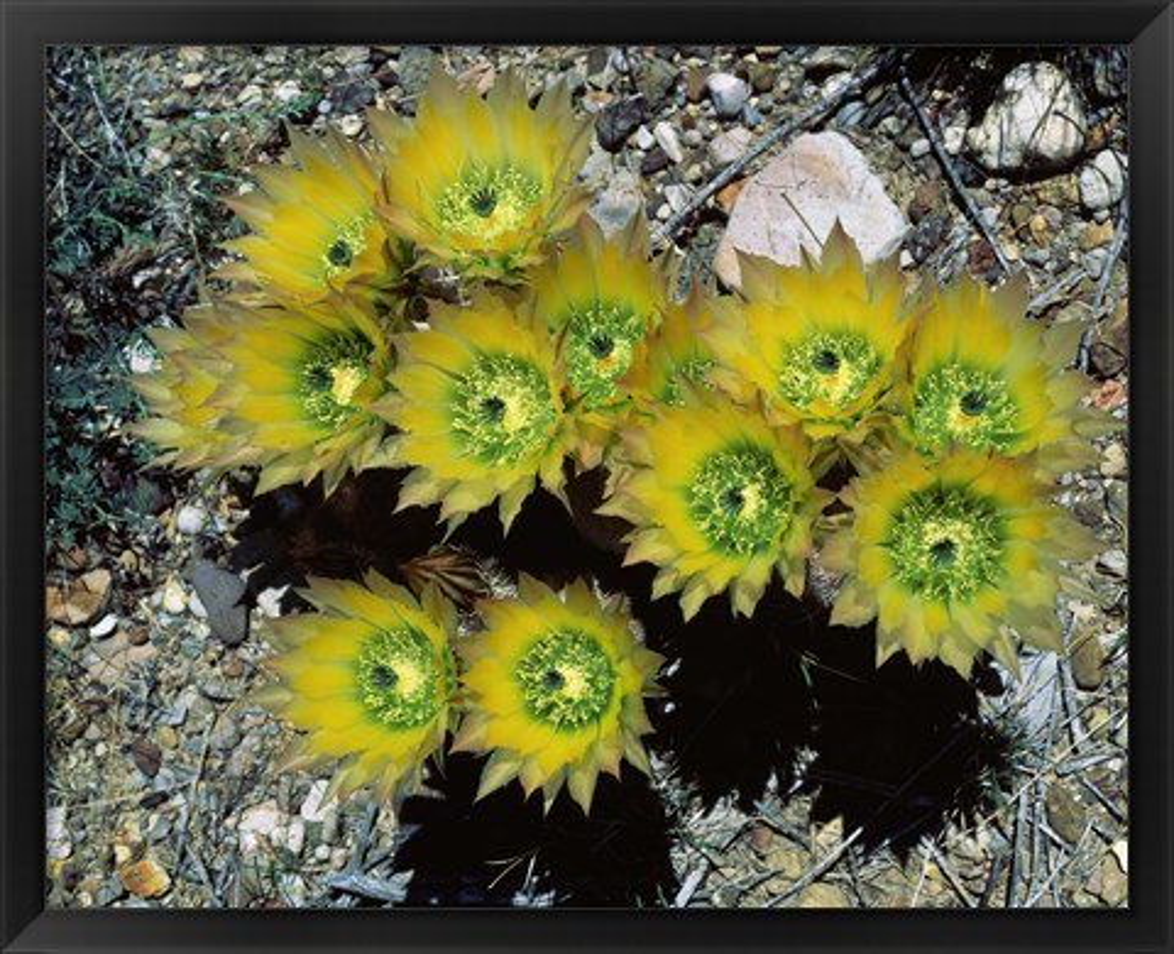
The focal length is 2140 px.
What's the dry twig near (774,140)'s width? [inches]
0.2 in

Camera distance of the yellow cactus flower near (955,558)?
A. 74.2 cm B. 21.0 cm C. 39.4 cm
A.

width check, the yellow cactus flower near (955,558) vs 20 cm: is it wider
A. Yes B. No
B.

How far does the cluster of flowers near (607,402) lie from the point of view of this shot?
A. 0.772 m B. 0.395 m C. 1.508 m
A.

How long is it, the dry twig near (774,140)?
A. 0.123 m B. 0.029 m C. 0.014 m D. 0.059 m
A.

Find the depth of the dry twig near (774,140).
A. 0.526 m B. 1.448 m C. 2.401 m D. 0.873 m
D.

